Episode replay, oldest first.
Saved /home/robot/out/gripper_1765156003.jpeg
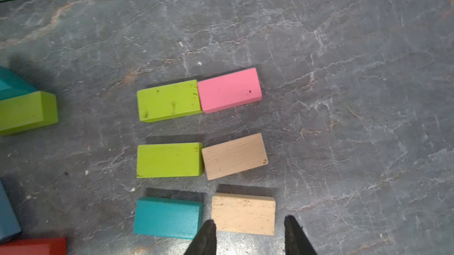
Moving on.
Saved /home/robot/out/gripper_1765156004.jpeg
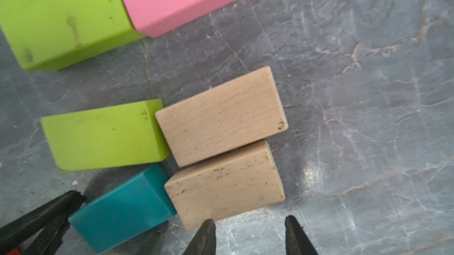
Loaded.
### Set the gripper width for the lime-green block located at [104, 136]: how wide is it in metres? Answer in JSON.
{"result_m": 0.030}

